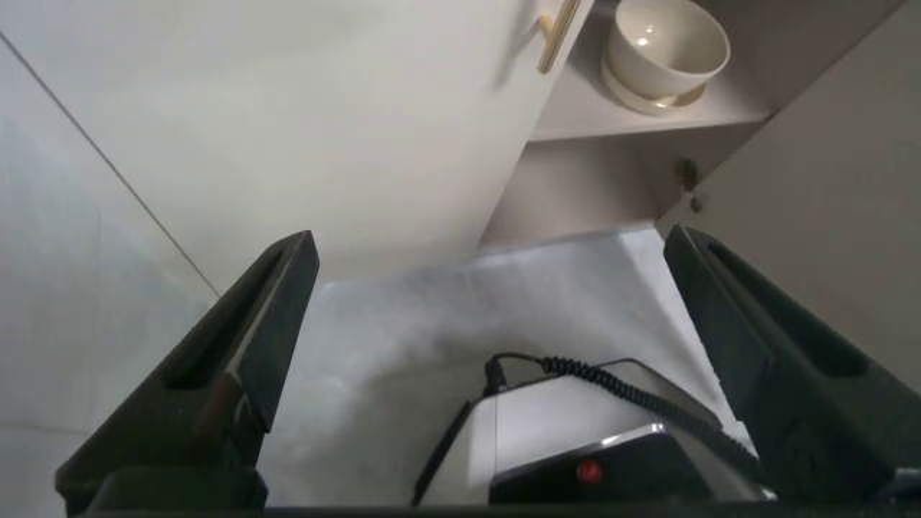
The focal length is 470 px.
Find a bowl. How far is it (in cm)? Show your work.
Pixel: (665, 46)
Edge pixels: (608, 49), (730, 49)
Apparent size = 730 - 608 = 122 px
Physical size ≈ 15.3 cm
Depth = focal length × physical size / apparent size = 470 × 15.3 / 122 = 58.9 cm
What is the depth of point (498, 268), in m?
0.92
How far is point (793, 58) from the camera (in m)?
0.61
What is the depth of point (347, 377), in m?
0.78
